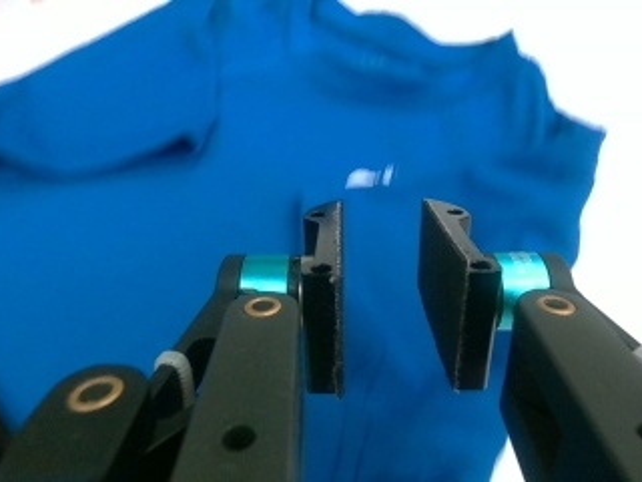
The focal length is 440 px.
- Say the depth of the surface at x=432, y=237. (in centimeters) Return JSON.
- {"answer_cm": 10.8}
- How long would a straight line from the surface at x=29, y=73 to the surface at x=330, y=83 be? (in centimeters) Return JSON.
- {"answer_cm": 17.3}
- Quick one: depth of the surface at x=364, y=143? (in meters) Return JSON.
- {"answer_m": 0.201}
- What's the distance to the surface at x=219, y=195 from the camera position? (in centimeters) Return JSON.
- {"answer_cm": 19.7}
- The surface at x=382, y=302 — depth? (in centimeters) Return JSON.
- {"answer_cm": 16.0}
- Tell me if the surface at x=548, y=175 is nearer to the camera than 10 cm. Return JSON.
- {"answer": false}
